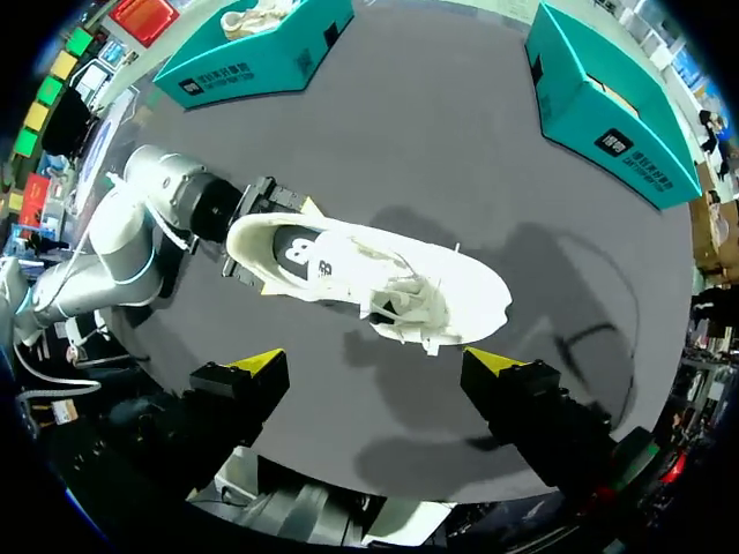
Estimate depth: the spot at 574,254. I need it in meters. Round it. Roughly 0.26 metres
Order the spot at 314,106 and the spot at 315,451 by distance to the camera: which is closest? The spot at 315,451
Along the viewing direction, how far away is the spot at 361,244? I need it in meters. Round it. Roughly 0.21 metres
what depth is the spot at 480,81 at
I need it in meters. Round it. Roughly 0.29 metres
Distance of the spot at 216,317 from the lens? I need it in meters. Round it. Roughly 0.31 metres
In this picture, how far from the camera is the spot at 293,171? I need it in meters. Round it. Roughly 0.32 metres
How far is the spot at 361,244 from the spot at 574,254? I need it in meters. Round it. Roughly 0.29 metres
